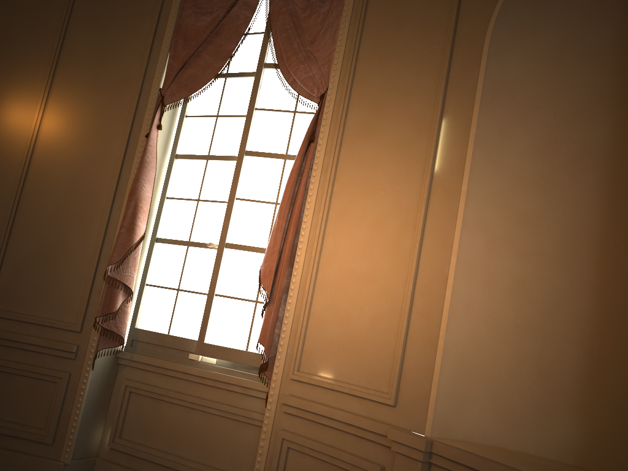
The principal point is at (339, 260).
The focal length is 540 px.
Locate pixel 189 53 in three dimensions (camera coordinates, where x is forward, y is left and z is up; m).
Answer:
(3.67, 1.01, 1.40)

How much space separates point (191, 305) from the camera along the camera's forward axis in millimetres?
3600

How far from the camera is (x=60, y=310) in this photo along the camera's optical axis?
3572 millimetres

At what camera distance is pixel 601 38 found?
248 cm

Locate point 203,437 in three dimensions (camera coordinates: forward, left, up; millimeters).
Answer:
(3359, 839, -1093)

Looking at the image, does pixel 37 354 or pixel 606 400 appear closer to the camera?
pixel 606 400

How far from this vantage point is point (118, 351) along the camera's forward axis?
3697 mm

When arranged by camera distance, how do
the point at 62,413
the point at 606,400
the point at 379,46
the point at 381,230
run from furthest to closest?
the point at 62,413 > the point at 379,46 > the point at 381,230 > the point at 606,400

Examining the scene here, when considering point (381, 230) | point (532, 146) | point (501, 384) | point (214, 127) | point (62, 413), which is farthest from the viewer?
point (214, 127)

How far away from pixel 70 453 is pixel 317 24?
122 inches

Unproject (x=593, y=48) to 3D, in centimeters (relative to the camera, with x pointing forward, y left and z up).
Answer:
(250, -117, 97)

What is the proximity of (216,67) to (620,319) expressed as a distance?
9.53ft

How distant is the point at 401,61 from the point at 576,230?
4.22 feet

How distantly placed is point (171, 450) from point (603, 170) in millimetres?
2918

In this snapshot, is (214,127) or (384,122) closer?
(384,122)

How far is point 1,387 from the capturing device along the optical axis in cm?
352

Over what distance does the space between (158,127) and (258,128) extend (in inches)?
27.8

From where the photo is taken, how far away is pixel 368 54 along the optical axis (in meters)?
3.09

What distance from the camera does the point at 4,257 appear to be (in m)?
3.64

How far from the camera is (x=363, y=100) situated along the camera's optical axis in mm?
3031

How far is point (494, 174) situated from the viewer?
8.08 feet

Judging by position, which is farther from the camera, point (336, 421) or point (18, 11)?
point (18, 11)

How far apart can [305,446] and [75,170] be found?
2.47 meters
